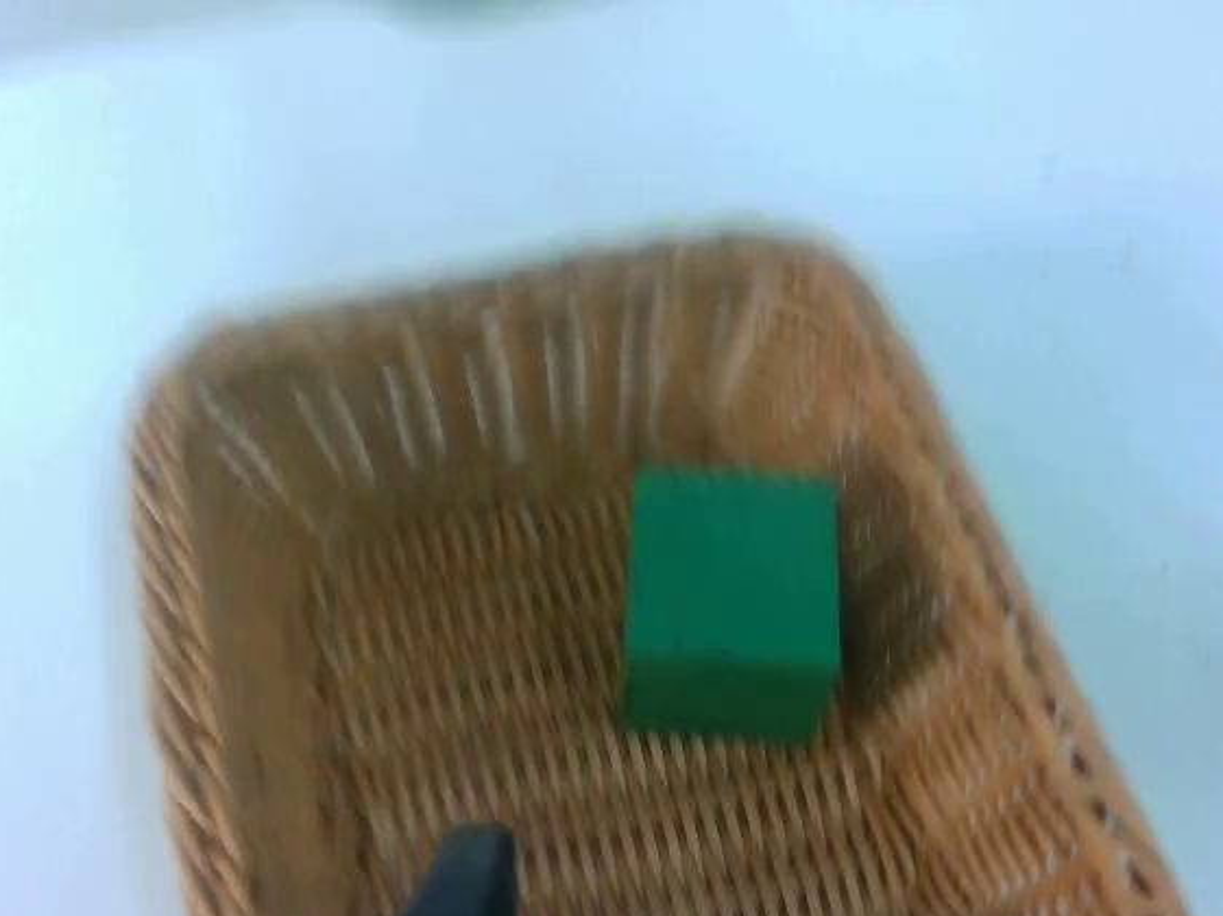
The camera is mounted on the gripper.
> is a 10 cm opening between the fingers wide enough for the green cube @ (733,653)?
Yep
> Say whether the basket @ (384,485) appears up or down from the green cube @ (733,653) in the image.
up
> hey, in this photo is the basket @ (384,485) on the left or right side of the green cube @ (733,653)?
left
